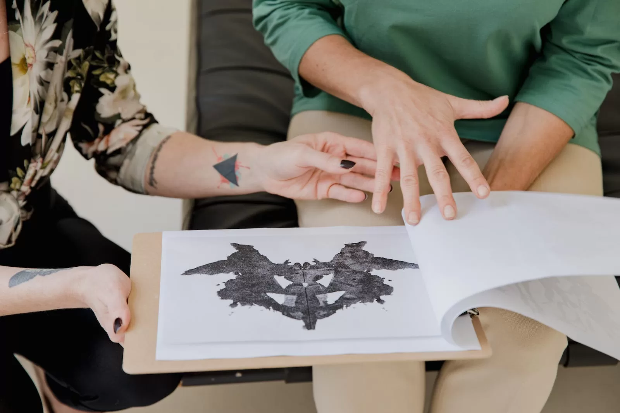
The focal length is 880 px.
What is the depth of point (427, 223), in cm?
87.3
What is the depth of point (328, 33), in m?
1.033
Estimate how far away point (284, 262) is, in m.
0.874
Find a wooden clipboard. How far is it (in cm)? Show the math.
Pixel: (150, 312)
Edges: (133, 314), (487, 357)
Apparent span = sqrt((487 - 133)^2 + (357 - 314)^2) = 357 px
True span ≈ 31.7 cm
Depth = focal length * true span / apparent span = 880 * 31.7 / 357 = 78.1 cm
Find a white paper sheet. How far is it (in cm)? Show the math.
Pixel: (322, 345)
Edges: (155, 353), (476, 340)
Apparent span = sqrt((476 - 155)^2 + (353 - 340)^2) = 321 px
True span ≈ 28.4 cm
Depth = focal length * true span / apparent span = 880 * 28.4 / 321 = 77.9 cm
